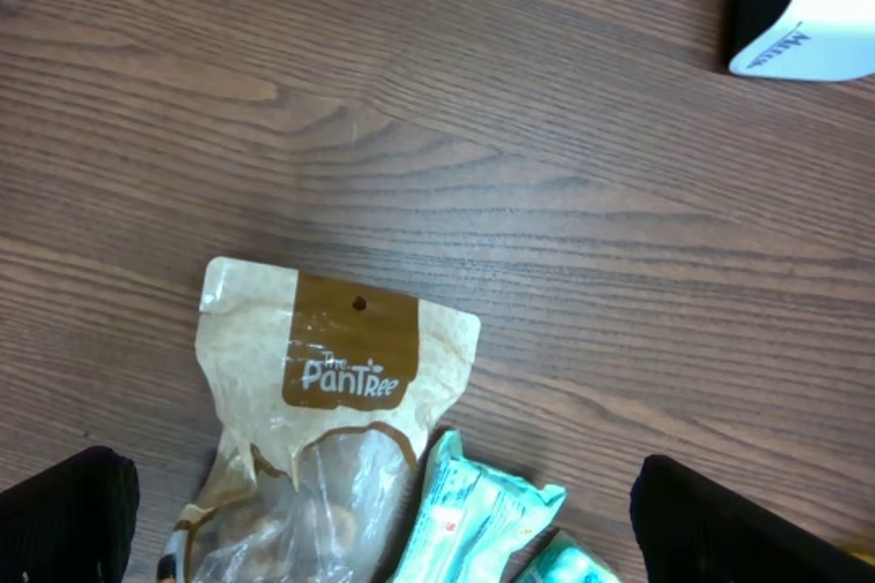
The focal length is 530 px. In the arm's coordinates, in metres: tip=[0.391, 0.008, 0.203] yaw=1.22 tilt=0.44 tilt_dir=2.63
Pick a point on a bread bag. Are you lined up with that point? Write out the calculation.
Bread bag: pixel (337, 373)
Going straight down, the gripper lands at: (352, 357)
Offset right in the picture ≈ -0.007 m
Offset up in the picture ≈ -0.007 m
Picture right, in the arm's axes = (cos(yaw), sin(yaw)) = (cos(1.22), sin(1.22)) = (0.344, 0.939)
Picture up, in the arm's axes = (-sin(yaw), cos(yaw)) = (-0.939, 0.344)
Move = offset right × picture right + offset up × picture up = -0.007 × (0.344, 0.939) + (-0.007) × (-0.939, 0.344) = (0.004, -0.009) m
Target = tip + move = (0.391, 0.008) + (0.004, -0.009) = (0.395, -0.001) m
Distance to move = √(0.004² + (-0.009)²) = 0.010 m
Lined up (within 0.02 m)? 0.010 < 0.02, so yes
